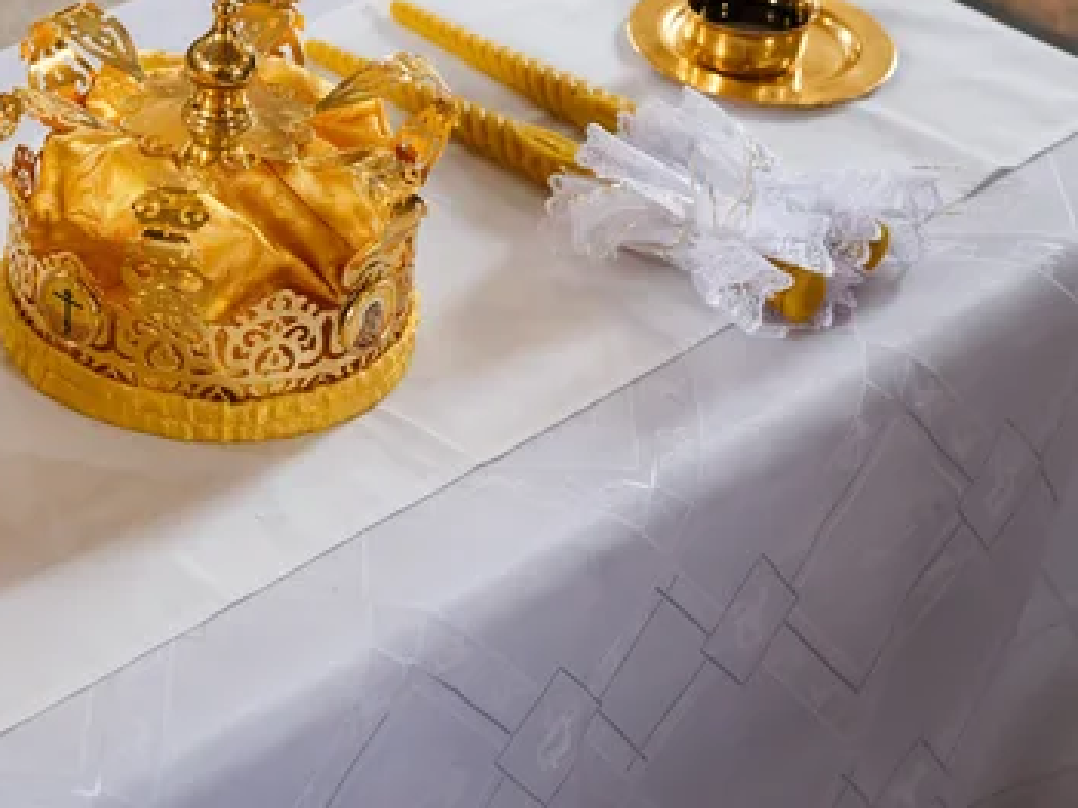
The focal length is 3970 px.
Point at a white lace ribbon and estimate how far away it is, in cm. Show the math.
Pixel: (735, 210)
Opposite edges: (557, 176), (919, 250)
Size in the image = √((919 − 557)² + (250 − 176)²) = 369 px
Physical size ≈ 18.2 cm
Depth = focal length × physical size ÷ size in the image = 3970 × 18.2 ÷ 369 = 195.8 cm
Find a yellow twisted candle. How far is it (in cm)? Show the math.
Pixel: (545, 142)
Opposite edges: (311, 44), (827, 290)
Size in the image = √((827 − 311)² + (290 − 44)²) = 572 px
Physical size ≈ 29.4 cm
Depth = focal length × physical size ÷ size in the image = 3970 × 29.4 ÷ 572 = 204.1 cm
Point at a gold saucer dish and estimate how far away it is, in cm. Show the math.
Pixel: (766, 35)
Opposite edges: (631, 23), (898, 53)
Size in the image = √((898 − 631)² + (53 − 23)²) = 269 px
Physical size ≈ 14.5 cm
Depth = focal length × physical size ÷ size in the image = 3970 × 14.5 ÷ 269 = 214.0 cm
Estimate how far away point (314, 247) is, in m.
1.828
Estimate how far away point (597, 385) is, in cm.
189.2
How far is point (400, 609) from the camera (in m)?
1.758
